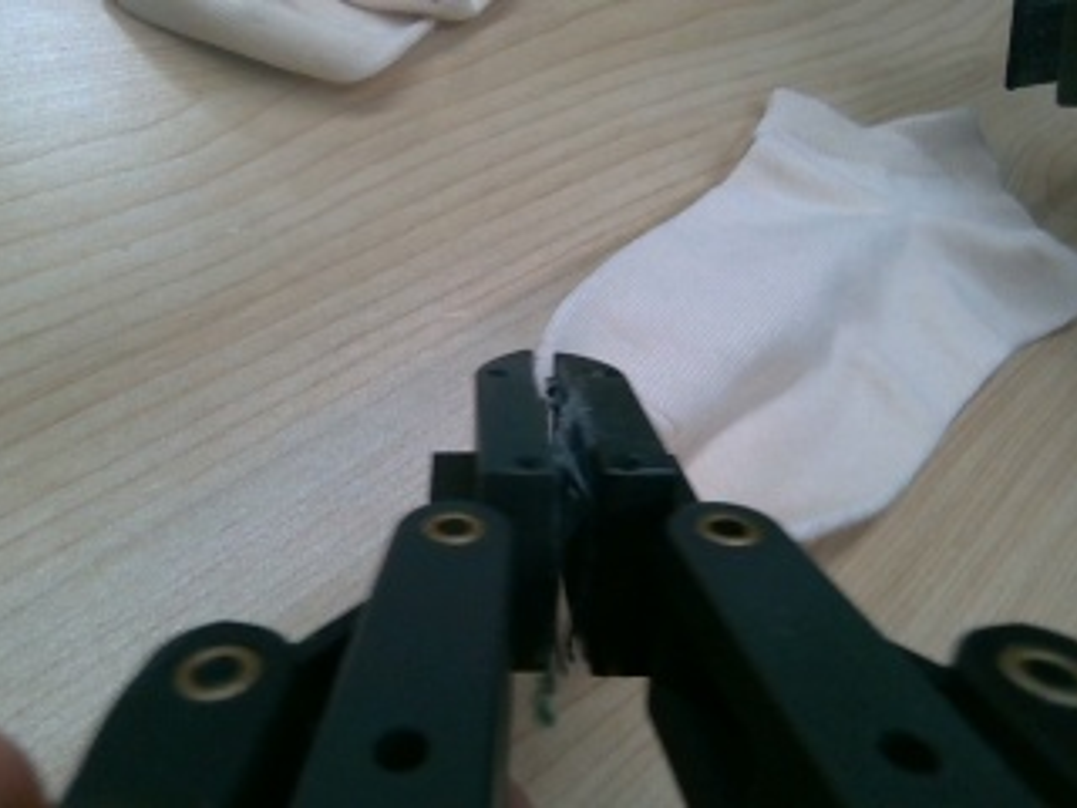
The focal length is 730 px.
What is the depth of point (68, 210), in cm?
13.3
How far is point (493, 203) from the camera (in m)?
0.161
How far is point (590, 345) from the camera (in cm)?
13.8
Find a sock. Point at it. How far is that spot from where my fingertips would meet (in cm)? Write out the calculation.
Where the fingertips would meet: pixel (533, 452), depth ~ 11.4 cm
Sock: pixel (806, 318), depth ~ 15.6 cm
Ahead = object depth - fingertip depth = 15.6 - 11.4 = 4.2 cm
Right of the fingertips ~ 6.2 cm
Down from the fingertips ~ -2.6 cm
Distance = sqrt(ahead**2 + right**2 + down**2) = sqrt(4.2**2 + 6.2**2 + (-2.6)**2) = 7.9 cm
